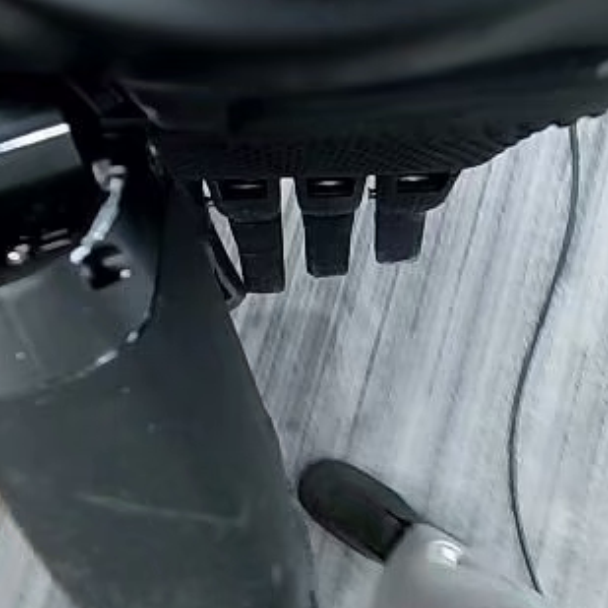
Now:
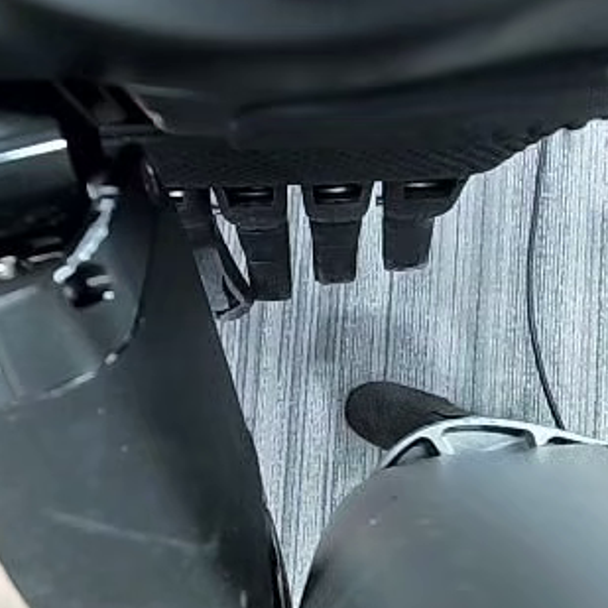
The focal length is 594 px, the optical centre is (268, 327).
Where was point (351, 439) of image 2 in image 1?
[291, 516]
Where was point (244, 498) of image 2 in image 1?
on the gripper
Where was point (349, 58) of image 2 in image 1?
on the gripper
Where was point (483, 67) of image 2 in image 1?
on the gripper
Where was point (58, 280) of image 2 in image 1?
moved
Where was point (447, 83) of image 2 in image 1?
on the gripper
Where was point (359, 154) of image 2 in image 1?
on the gripper
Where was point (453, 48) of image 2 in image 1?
on the gripper
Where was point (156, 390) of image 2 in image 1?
on the gripper
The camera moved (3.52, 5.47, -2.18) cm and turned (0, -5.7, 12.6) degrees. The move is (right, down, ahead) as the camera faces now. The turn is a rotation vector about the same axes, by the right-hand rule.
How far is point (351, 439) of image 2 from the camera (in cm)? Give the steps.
In image 1: (291, 516)
Lens distortion: small
Without the rotation = (291, 516) rotated by (0, 5.7, -12.6) degrees = (392, 502)
Parallax in y = 502 - 439 = 63 px
Pixels from centre = 502 - 327 = 175 px
Depth = (focal length * move down - pixels from centre * move ahead) / parallax = (594 * 5.47 - 175 * (-2.18)) / 63 = (3249.18 - (-381.5)) / 63 = 3630.68 / 63 = 57.6 cm
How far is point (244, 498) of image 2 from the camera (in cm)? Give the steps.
In image 1: it moves with the camera, so can't triangulate
Estimated depth ≈ 8.4 cm
